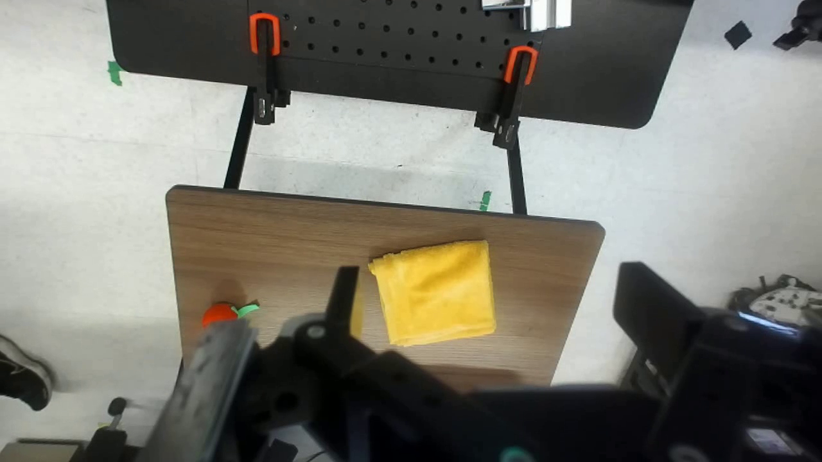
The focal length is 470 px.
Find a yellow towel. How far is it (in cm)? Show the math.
Location: (432, 278)
Opposite edges: (380, 302), (491, 285)
Apparent span = √((491 - 380)² + (302 - 285)²) = 112 px
Physical span ≈ 17.0 cm
Depth = focal length · physical span / apparent span = 470 · 17.0 / 112 = 71.3 cm
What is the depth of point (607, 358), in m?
1.680
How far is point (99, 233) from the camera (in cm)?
141.8
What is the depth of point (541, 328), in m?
0.771
